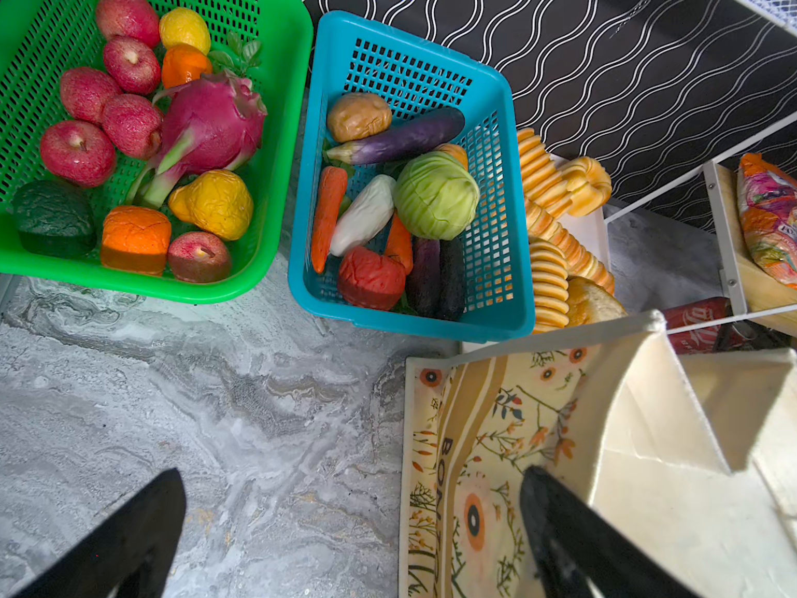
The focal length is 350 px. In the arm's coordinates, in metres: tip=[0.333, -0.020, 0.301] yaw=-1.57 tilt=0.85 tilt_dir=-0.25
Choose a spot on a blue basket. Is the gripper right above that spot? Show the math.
Blue basket: pixel (507, 226)
Spot straight below the gripper: (273, 444)
Offset right in the picture ≈ 0.251 m
Offset up in the picture ≈ 0.227 m
Picture right, in the arm's axes = (cos(yaw), sin(yaw)) = (cos(-1.57), sin(-1.57)) = (0.001, -1.000)
Picture up, in the arm's axes = (-sin(yaw), cos(yaw)) = (1.000, 0.001)
Move = offset right × picture right + offset up × picture up = 0.251 × (0.001, -1.000) + 0.227 × (1.000, 0.001) = (0.227, -0.251) m
New position = tip + move = (0.333, -0.020) + (0.227, -0.251) = (0.560, -0.271) m
Distance to move = √(0.227² + (-0.251)²) = 0.338 m
Lined up (within 0.02 m)? 0.338 ≥ 0.02, so no
